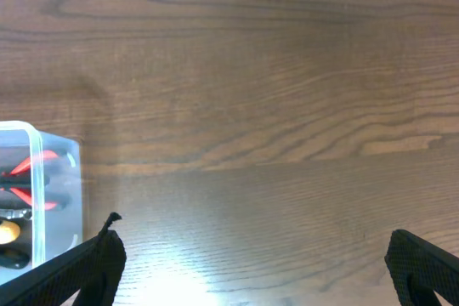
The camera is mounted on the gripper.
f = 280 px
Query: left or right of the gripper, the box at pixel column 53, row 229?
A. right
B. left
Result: B.
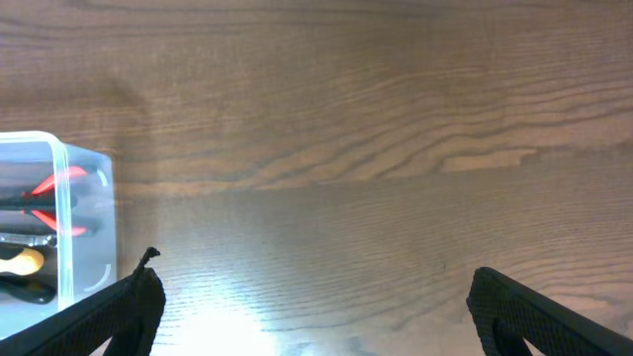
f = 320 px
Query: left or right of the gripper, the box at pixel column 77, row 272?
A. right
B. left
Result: B.
